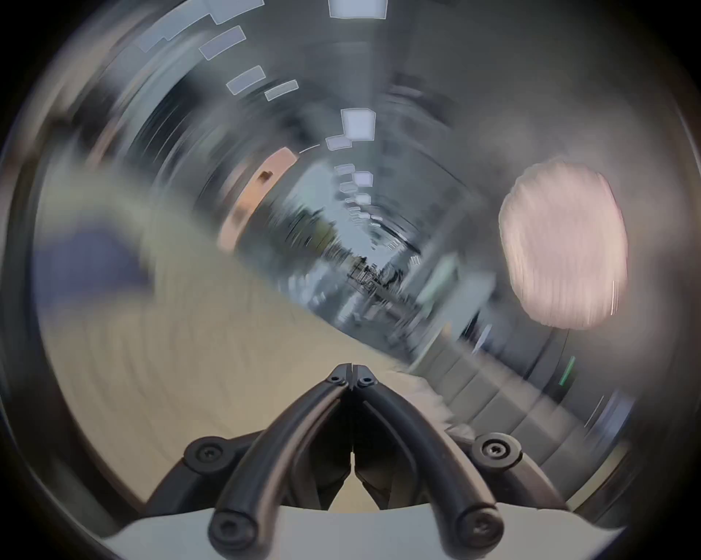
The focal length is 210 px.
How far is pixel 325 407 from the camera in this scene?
0.07 metres

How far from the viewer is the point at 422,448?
5.4 cm

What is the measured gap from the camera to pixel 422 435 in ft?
0.19

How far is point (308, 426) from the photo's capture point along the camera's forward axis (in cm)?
6.2

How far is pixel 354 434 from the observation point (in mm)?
81
